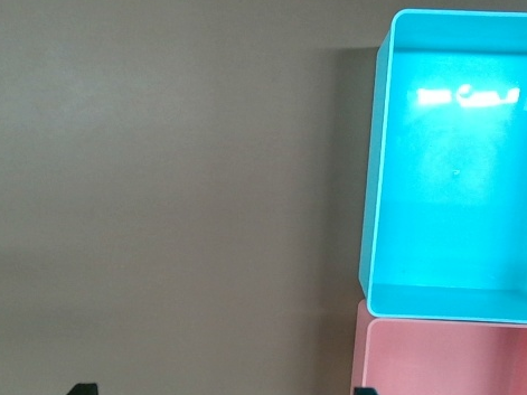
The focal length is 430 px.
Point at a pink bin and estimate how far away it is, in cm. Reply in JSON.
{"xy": [482, 389], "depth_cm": 59.2}
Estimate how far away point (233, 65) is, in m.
0.53
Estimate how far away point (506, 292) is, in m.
0.56
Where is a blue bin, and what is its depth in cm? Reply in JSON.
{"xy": [492, 143], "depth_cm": 53.6}
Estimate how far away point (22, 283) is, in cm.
58.6
